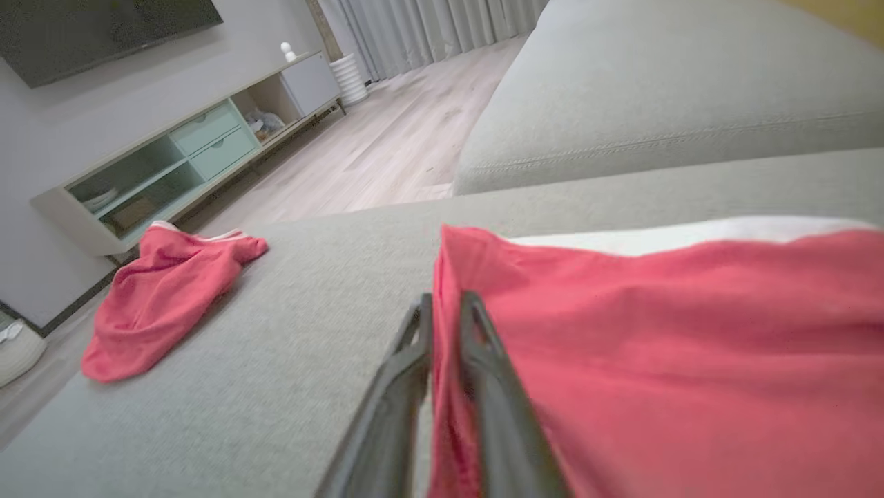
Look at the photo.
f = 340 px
Prompt: Quick question, how long is the red garment @ [167, 286]?
Response: 17.9cm

Prompt: How far is the red garment @ [167, 286] to the grey cushion @ [652, 84]?
Response: 60.9cm

Prompt: Determine whether the grey cushion @ [652, 84] or the red garment @ [167, 286] is closer to the camera.
Response: the red garment

